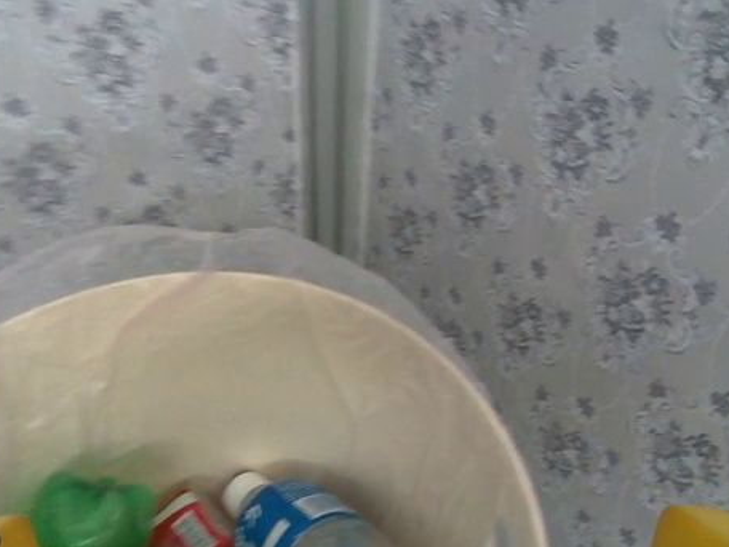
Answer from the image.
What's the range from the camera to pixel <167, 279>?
Roughly 30 centimeters.
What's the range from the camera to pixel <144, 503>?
Roughly 32 centimeters.
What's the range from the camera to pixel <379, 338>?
Roughly 29 centimeters.
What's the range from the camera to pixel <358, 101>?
Roughly 43 centimeters.
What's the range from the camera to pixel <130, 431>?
Roughly 34 centimeters.
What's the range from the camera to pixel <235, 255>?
Roughly 30 centimeters.
